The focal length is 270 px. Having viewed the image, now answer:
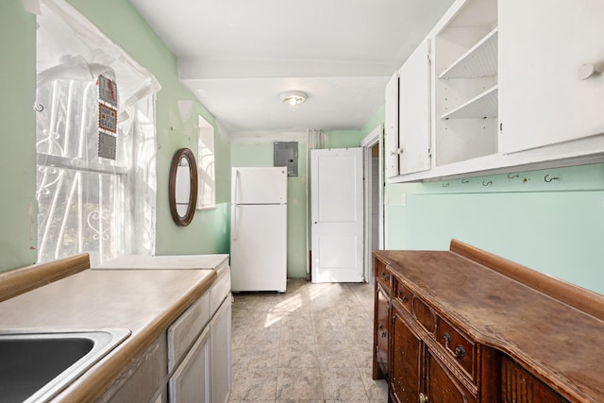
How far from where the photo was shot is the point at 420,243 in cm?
212

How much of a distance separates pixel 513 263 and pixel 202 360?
137 cm

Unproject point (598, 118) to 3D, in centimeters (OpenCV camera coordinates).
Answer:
(68, -19, 63)

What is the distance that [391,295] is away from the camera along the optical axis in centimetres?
144

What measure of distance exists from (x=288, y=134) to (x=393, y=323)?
3.25 m

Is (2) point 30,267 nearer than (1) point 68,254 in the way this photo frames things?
Yes

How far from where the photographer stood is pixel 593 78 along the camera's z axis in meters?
0.64

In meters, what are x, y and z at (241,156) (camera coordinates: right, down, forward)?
(-0.93, -0.69, 4.18)

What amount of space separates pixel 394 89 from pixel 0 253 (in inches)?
83.8

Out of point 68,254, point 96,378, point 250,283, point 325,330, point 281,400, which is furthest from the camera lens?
point 250,283

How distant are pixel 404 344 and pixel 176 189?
1915 millimetres

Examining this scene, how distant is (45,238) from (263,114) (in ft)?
8.46

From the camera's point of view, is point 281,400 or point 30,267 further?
point 281,400

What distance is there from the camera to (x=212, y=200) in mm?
3246

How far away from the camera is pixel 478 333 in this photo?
0.71 m

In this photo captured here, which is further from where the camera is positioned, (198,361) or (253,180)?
(253,180)

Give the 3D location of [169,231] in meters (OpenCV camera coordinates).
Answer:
(-1.02, 0.23, 2.11)

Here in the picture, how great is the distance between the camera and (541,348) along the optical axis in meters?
0.62

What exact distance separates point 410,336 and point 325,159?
2.93 metres

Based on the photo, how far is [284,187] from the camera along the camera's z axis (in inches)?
141

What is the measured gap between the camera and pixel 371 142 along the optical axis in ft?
11.6

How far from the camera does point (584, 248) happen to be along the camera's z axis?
3.08ft

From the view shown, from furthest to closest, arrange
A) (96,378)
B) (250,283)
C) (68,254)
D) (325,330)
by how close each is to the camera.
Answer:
(250,283), (325,330), (68,254), (96,378)
